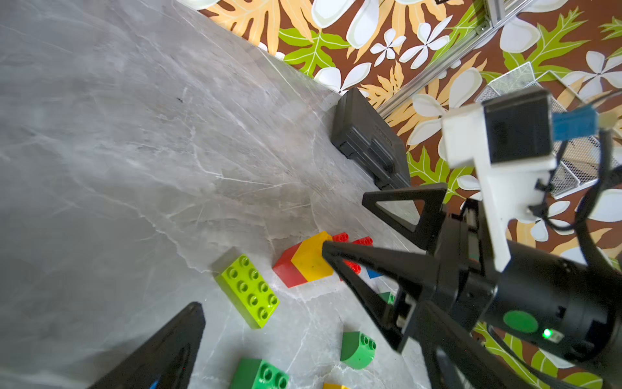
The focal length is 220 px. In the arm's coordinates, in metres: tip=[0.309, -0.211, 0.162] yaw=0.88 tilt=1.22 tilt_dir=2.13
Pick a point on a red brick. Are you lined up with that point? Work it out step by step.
Red brick: at (286, 269)
Spot straight below the gripper: (194, 339)
Error right in the image ≈ 0.077 m
Error up in the image ≈ 0.067 m
Image right, in the arm's axes = (cos(yaw), sin(yaw)) = (cos(0.88), sin(0.88)) = (0.637, 0.771)
Image up, in the arm's axes = (-sin(yaw), cos(yaw)) = (-0.771, 0.637)
Move = error right × image right + error up × image up = 0.077 × (0.637, 0.771) + 0.067 × (-0.771, 0.637) = (-0.003, 0.102) m
Target = tip + move = (0.309, -0.211) + (-0.003, 0.102) = (0.306, -0.109) m
Length of the move = √((-0.003)² + 0.102²) = 0.102 m
Lined up (within 0.02 m)? 0.102 ≥ 0.02, so no
